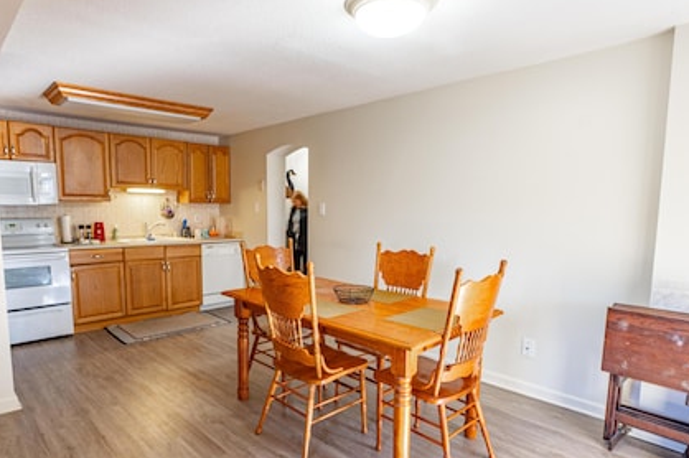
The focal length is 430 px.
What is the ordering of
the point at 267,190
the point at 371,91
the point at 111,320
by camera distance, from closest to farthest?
1. the point at 371,91
2. the point at 111,320
3. the point at 267,190

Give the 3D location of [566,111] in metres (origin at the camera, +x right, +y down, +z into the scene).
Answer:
(1.39, -0.74, 2.91)

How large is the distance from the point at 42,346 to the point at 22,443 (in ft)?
6.20

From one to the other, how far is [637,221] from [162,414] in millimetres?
3109

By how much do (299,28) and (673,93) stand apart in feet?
6.55

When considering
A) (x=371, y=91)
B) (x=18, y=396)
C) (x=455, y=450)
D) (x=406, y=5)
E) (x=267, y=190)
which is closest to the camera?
(x=406, y=5)

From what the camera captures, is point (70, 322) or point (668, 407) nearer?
point (668, 407)

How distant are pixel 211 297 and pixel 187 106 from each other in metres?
2.36

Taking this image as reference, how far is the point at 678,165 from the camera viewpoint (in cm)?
244

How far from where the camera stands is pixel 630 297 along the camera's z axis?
2682 mm

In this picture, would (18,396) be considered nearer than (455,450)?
No

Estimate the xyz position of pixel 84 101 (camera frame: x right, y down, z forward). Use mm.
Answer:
(-2118, -1029, 3444)

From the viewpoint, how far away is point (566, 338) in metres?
2.90

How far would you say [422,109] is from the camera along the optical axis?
11.9 ft

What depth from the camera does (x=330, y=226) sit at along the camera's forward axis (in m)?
4.40

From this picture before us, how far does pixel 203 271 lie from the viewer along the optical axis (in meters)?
5.19

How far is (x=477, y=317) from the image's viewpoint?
6.50 ft

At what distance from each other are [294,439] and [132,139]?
3.87 m

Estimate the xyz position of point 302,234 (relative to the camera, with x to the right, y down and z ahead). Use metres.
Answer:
(-0.62, 0.10, 6.17)

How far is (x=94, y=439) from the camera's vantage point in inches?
90.1

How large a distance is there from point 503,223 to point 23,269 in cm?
417

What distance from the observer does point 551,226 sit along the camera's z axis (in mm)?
2982

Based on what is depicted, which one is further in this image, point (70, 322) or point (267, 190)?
point (267, 190)
